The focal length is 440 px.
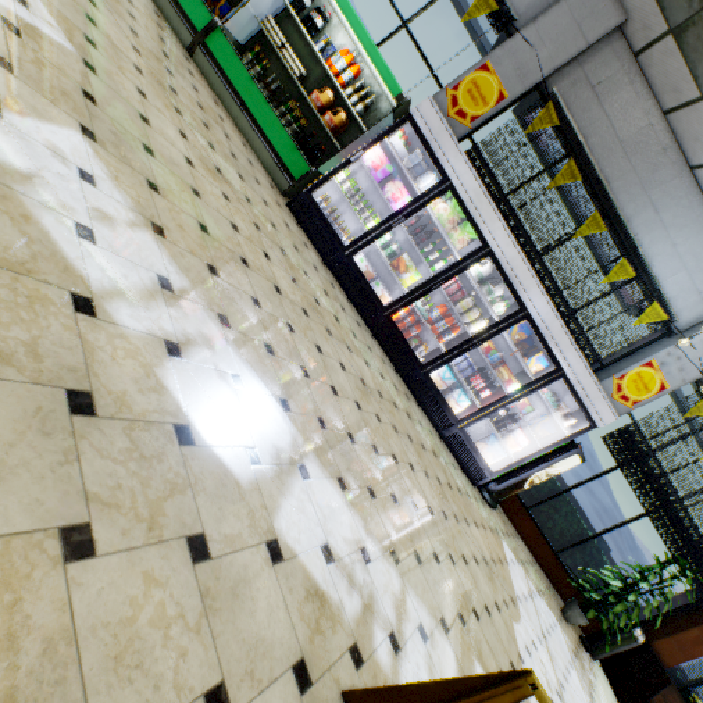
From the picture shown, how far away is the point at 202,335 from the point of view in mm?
2297

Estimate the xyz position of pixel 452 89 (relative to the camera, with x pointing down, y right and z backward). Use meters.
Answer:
(-3.72, 1.42, -6.30)

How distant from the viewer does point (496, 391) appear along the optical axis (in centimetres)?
701

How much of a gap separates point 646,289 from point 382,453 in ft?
18.9

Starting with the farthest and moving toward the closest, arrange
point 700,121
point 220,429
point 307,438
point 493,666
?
point 700,121, point 493,666, point 307,438, point 220,429

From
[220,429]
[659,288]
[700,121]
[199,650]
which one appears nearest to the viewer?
[199,650]

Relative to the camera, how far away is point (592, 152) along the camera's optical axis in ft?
21.6

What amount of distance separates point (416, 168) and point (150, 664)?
6090 millimetres

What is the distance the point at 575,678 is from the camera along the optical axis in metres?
5.94

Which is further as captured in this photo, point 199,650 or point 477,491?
point 477,491

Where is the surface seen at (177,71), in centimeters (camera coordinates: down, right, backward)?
(-311, -194, -482)

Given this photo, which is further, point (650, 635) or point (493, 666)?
point (650, 635)

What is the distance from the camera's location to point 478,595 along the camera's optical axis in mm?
4136

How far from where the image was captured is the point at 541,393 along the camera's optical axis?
6.74 meters

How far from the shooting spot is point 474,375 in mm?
6948

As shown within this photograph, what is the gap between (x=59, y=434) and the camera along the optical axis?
1.29 metres

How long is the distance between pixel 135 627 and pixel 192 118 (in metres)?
4.50

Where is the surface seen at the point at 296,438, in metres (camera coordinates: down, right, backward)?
(0.51, -0.33, -2.62)

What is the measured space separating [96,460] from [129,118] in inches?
104

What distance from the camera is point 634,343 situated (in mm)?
7168

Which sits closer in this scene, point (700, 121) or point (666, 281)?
point (700, 121)

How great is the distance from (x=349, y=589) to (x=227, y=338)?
4.84ft

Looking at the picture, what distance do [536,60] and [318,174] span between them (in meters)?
3.34
